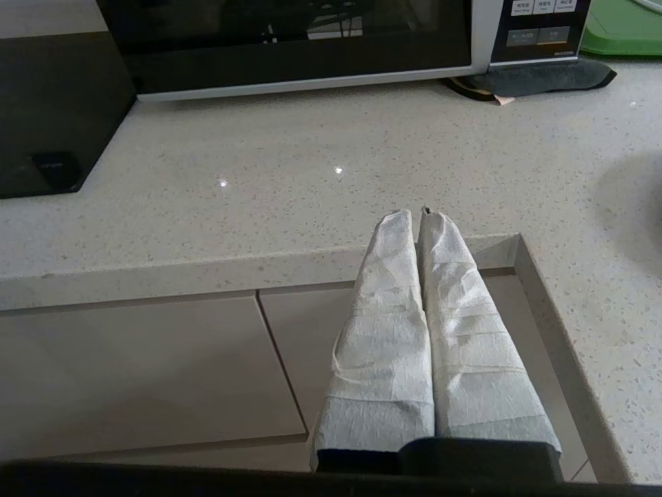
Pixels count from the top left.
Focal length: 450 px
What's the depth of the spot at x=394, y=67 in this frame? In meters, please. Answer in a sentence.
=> The camera is 0.455 m from the spot at x=394, y=67.
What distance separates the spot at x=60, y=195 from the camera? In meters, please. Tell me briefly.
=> Close to 0.401 m.
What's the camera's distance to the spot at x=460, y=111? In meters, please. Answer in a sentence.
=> It's roughly 0.455 m from the lens.
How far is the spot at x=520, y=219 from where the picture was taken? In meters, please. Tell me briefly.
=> Close to 0.325 m.
